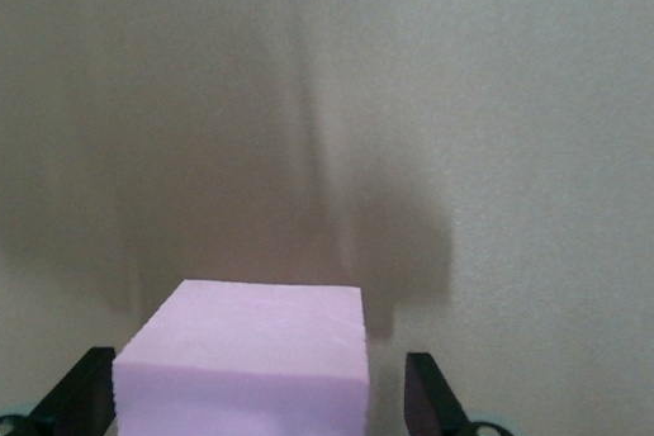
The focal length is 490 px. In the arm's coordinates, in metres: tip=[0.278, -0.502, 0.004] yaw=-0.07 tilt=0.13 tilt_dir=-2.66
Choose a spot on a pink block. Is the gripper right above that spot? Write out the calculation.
Pink block: at (242, 382)
Spot straight below the gripper: (262, 377)
Error right in the image ~ 0.004 m
Error up in the image ~ 0.025 m
Image right, in the arm's axes = (cos(yaw), sin(yaw)) = (cos(-0.07), sin(-0.07)) = (0.998, -0.070)
Image up, in the arm's axes = (-sin(yaw), cos(yaw)) = (0.070, 0.998)
Move = error right * image right + error up * image up = 0.004 * (0.998, -0.070) + 0.025 * (0.070, 0.998) = (0.006, 0.025) m
Goal = tip + move = (0.278, -0.502) + (0.006, 0.025) = (0.284, -0.477) m
Length of the move = sqrt(0.006**2 + 0.025**2) = 0.026 m
Lined up (within 0.02 m)? 0.026 >= 0.02, so no
